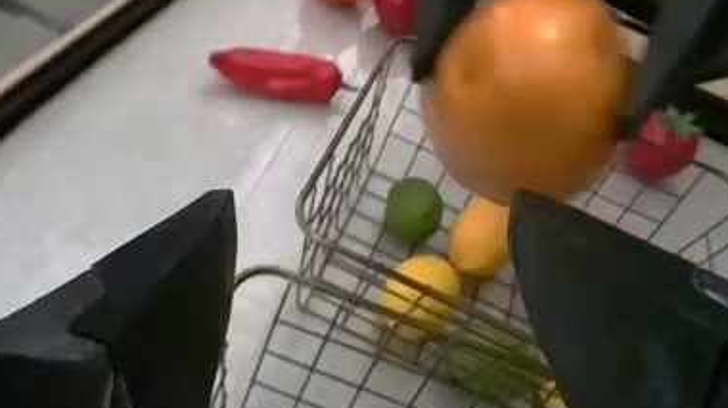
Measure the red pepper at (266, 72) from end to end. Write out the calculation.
Physical size: about 11.9 cm
Endpoints: (214, 65), (341, 83)
Size in pixels = sqrt((341 - 214)^2 + (83 - 65)^2) = 128 px
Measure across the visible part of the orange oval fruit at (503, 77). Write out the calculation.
Physical size: about 5.0 cm
Endpoints: (444, 46), (614, 135)
Size in pixels = sqrt((614 - 444)^2 + (135 - 46)^2) = 192 px
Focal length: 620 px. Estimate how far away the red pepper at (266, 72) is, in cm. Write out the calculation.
Distance from the camera = focal length * physical size / size in pixels = 620 * 11.9 / 128 = 57.6 cm
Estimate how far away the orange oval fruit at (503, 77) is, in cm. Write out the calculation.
Distance from the camera = focal length * physical size / size in pixels = 620 * 5.0 / 192 = 16.1 cm
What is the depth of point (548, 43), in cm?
15.1
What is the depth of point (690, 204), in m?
0.624
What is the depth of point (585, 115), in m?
0.153
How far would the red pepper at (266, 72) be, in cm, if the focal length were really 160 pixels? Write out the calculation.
Distance from the camera = focal length * physical size / size in pixels = 160 * 11.9 / 128 = 14.9 cm
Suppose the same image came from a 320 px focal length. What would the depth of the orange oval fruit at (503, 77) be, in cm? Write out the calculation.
Distance from the camera = focal length * physical size / size in pixels = 320 * 5.0 / 192 = 8.3 cm
